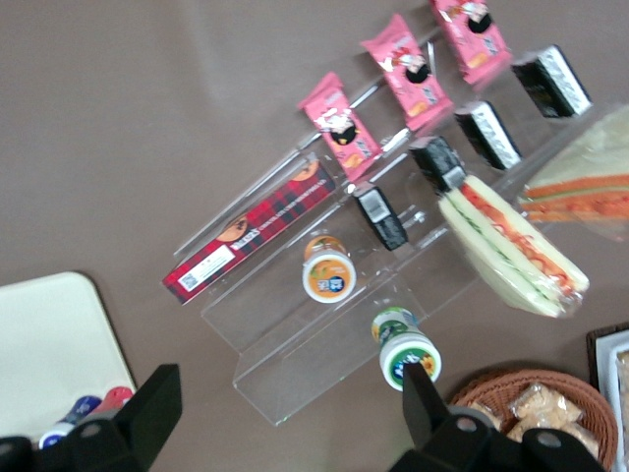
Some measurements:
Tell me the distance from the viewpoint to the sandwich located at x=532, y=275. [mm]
Around 329 millimeters.
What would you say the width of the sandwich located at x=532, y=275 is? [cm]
6.9 centimeters
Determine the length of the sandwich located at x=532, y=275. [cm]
It's about 15.5 centimeters long.
